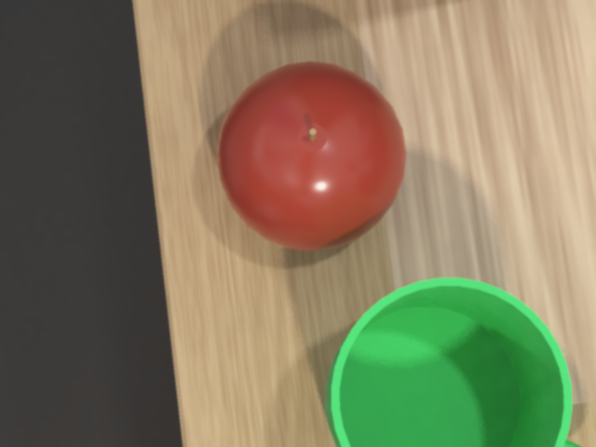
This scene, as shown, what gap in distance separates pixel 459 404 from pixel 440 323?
0.119 ft

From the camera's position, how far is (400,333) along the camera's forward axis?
1.807 feet

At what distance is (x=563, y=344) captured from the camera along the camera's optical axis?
1.819 ft

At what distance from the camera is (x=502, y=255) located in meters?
0.560

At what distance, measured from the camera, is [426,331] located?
0.551 metres

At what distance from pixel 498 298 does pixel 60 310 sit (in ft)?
2.740

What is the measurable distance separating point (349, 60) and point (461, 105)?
55 millimetres

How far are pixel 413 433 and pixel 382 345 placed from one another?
0.132ft

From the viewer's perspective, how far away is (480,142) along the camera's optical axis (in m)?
0.568

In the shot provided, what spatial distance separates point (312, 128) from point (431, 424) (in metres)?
0.149

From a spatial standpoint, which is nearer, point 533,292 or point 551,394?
point 551,394

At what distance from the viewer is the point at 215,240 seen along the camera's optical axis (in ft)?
1.841

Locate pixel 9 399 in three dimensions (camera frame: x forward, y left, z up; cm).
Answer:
(122.4, 28.3, -17.2)

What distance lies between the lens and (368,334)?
55.1 centimetres

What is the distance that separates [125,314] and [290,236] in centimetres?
75.2

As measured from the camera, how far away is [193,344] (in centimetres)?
55.4

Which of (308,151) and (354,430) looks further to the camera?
(354,430)

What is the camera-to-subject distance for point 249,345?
554 mm

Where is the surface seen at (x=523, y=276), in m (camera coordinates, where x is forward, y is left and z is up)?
(0.559, -0.101, -0.024)

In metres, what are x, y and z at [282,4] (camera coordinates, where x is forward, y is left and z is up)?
(0.578, 0.007, 0.101)

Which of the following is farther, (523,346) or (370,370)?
(370,370)
